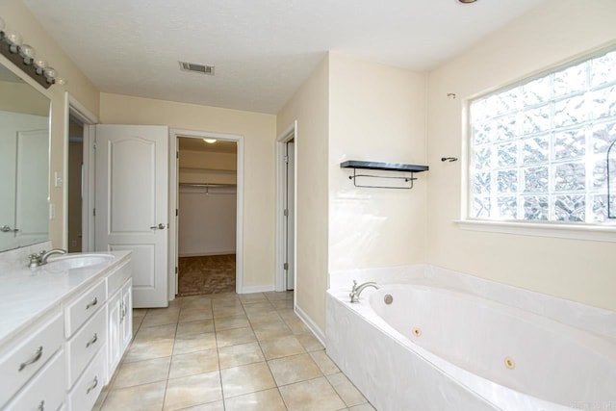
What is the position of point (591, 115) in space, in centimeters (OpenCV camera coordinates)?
(156, -49, 151)

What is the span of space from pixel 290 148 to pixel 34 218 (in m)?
2.58

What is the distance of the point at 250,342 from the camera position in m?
2.31

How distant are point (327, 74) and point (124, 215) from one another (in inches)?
101

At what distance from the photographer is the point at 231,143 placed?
17.0 ft

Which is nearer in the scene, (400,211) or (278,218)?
(400,211)

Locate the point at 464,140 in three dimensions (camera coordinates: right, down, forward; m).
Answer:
(1.27, -0.53, 2.21)

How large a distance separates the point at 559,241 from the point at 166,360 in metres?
2.72

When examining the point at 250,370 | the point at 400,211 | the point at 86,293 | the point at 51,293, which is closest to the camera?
the point at 51,293

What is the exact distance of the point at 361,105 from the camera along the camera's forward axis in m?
2.29

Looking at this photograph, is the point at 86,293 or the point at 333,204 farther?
the point at 333,204

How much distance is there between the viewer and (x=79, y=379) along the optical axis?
4.12ft

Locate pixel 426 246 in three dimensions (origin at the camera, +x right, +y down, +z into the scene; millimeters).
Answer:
(1108, 386, 2547)

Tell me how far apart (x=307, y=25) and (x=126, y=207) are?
2589 millimetres

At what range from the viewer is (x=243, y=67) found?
98.2 inches

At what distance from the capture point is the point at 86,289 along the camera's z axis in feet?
4.45

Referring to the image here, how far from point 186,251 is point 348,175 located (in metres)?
5.05

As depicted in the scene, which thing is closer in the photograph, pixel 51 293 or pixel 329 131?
pixel 51 293

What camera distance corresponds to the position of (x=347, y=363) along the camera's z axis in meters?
1.83

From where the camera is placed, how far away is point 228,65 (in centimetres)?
246

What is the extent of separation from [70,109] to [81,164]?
1025mm

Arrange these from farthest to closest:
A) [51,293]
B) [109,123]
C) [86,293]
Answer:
1. [109,123]
2. [86,293]
3. [51,293]

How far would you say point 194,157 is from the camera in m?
5.77
